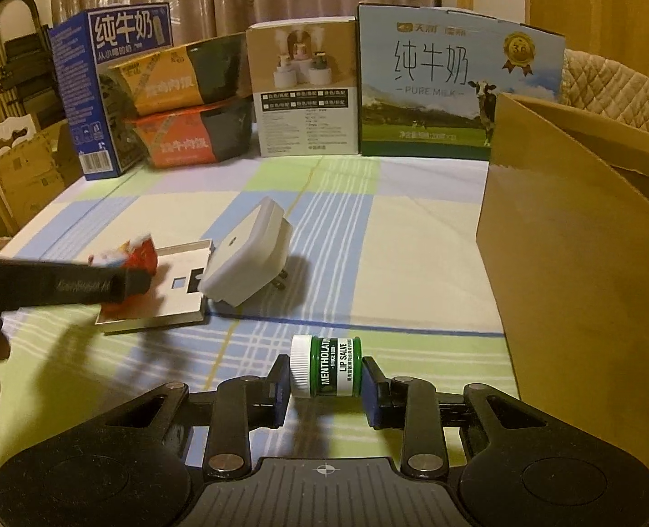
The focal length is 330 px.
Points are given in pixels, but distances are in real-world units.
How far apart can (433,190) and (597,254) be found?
0.261 m

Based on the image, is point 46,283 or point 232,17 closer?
point 46,283

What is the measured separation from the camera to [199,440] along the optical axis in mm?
137

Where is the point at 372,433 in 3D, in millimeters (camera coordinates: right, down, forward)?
(24, 84, 152)

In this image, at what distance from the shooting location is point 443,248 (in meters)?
0.265

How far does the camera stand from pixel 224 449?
0.059 m

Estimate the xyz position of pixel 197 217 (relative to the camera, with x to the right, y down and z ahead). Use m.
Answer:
(-0.129, -0.048, 0.328)

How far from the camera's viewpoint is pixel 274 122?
1.341 ft

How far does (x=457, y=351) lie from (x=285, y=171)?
0.964 feet

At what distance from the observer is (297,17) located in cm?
110.0

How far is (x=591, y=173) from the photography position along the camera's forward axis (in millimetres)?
94

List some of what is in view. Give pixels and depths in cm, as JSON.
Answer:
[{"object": "cardboard box", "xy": [590, 287], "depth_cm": 9.8}, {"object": "checked bench", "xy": [417, 241], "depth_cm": 27.4}, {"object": "green lip salve jar", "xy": [326, 366], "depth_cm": 13.1}, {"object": "white plug adapter", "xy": [249, 264], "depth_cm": 19.4}]

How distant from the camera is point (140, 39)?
412 millimetres

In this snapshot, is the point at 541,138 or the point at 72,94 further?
the point at 72,94

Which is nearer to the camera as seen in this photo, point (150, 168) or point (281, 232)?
point (281, 232)

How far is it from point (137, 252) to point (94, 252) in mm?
125

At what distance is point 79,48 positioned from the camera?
1.026 feet

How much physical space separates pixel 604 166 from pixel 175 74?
42.9 centimetres
